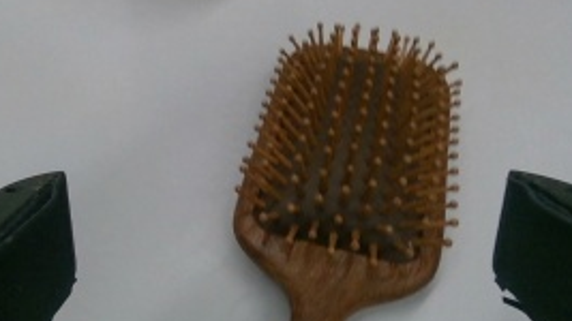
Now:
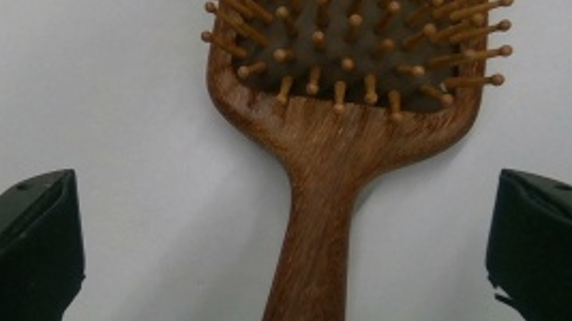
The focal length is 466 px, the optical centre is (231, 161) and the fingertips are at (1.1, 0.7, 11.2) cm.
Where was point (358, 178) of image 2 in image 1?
[344, 308]
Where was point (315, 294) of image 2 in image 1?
out of view
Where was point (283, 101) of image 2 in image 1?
[290, 242]
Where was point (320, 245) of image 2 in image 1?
out of view
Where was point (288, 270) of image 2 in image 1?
out of view
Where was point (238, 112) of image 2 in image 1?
[255, 247]
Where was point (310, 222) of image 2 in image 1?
out of view
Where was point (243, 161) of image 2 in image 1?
[253, 289]
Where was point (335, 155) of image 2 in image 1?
[327, 288]
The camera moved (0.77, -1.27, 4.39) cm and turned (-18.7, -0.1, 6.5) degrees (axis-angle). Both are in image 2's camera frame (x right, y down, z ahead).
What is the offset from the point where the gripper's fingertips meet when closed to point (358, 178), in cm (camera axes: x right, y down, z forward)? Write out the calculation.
Match in image 1: (344, 308)
Lens distortion: small
Without the rotation = (344, 308) rotated by (18.7, 0.1, -6.5) degrees = (347, 139)
Disparity in y = 139 - 178 = -39 px
Pixels from centre = 139 - 161 = -22 px
Depth = (focal length × move down - pixels from centre × move ahead) / disparity = (466 × (-1.27) - (-22) × 4.39) / (-39) = (-591.82 - (-96.58)) / (-39) = -495.24 / (-39) = 12.7 cm
Right of the camera = (x - centre x) × depth / focal length = (358 - 231) × 12.7 / 466 = 3.5 cm
Down from the camera = (y - centre y) × depth / focal length = (178 - 161) × 12.7 / 466 = 0.5 cm
Offset = (right, down, depth) - fingertips = (3.5, 0.5, 12.7) - (1.1, 0.7, 11.2) = (2.4, -0.2, 1.5) cm
Between the fingers? maybe
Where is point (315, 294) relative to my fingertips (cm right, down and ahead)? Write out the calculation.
Match in image 1: out of view, so can't triangulate
Depth ≈ 11.9 cm
Right of the camera = (x - centre x) × depth / focal length = (315 - 231) × 11.9 / 466 = 2.1 cm
Down from the camera = (y - centre y) × depth / focal length = (294 - 161) × 11.9 / 466 = 3.4 cm
Offset = (right, down, depth) - fingertips = (2.1, 3.4, 11.9) - (1.1, 0.7, 11.2) = (1.0, 2.7, 0.7) cm
Between the fingers? no
